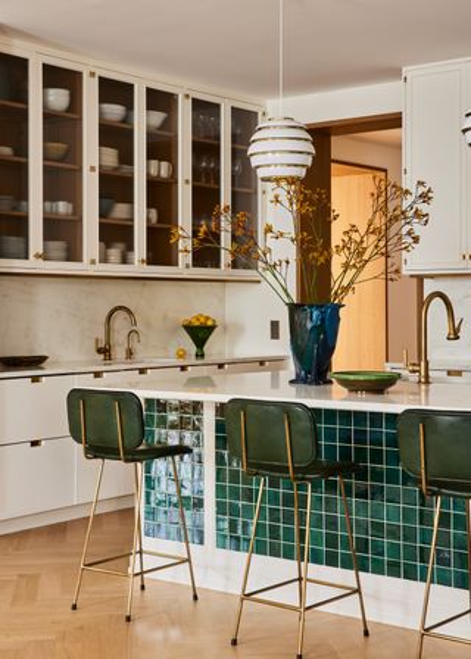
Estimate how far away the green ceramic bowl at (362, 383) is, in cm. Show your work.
Endpoints: (331, 377), (400, 377)
True size ~ 26.6 cm
Apparent size = 400 - 331 = 69 px
Focal length ~ 1080 px
Depth = focal length * true size / apparent size = 1080 * 26.6 / 69 = 416.3 cm
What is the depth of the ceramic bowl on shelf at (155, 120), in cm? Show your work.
Endpoints: (146, 117), (167, 117)
True size ~ 12.8 cm
Apparent size = 167 - 146 = 21 px
Depth = focal length * true size / apparent size = 1080 * 12.8 / 21 = 658.3 cm
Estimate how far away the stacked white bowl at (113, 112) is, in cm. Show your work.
Endpoints: (99, 112), (126, 112)
True size ~ 16.2 cm
Apparent size = 126 - 99 = 27 px
Depth = focal length * true size / apparent size = 1080 * 16.2 / 27 = 648.0 cm
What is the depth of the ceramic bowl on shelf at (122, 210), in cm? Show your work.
Endpoints: (109, 212), (132, 212)
True size ~ 13.9 cm
Apparent size = 132 - 109 = 23 px
Depth = focal length * true size / apparent size = 1080 * 13.9 / 23 = 652.7 cm
